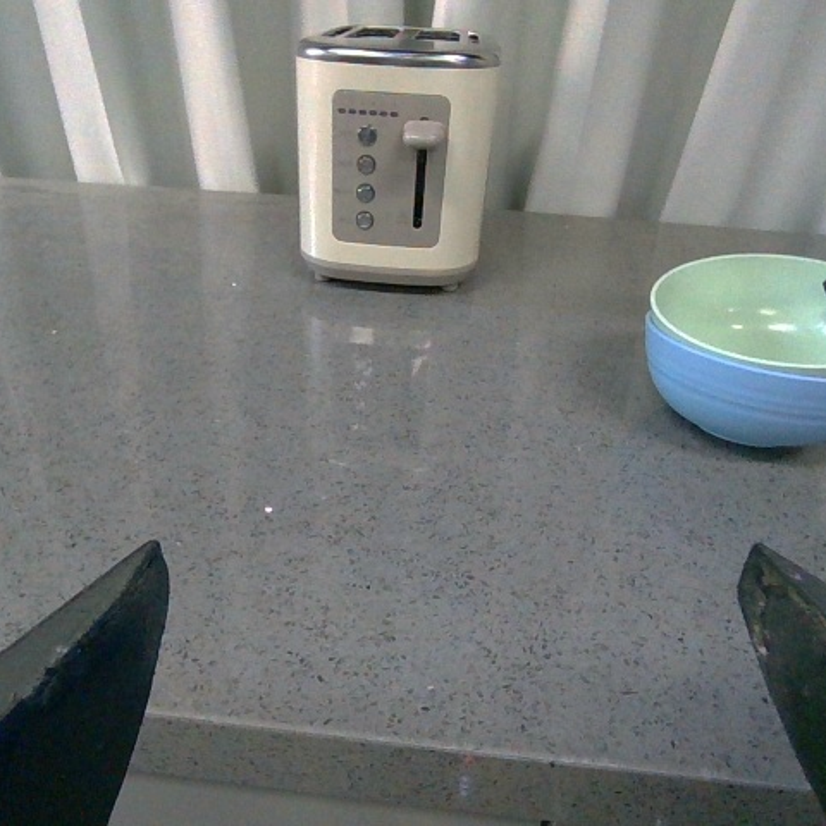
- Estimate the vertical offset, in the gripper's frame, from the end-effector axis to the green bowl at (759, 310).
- Go 8.4 cm down.
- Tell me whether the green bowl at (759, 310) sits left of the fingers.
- No
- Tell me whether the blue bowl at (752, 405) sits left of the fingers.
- No
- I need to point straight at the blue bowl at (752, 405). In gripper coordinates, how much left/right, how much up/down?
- Move the gripper 17.7 cm right and 9.4 cm down.
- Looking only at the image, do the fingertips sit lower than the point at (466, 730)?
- No.
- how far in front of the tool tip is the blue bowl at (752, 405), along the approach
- Looks like 22.3 cm.
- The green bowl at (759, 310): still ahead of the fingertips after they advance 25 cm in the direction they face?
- Yes
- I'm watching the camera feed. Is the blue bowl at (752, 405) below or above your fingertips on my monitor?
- The blue bowl at (752, 405) appears above the fingertips in the picture.
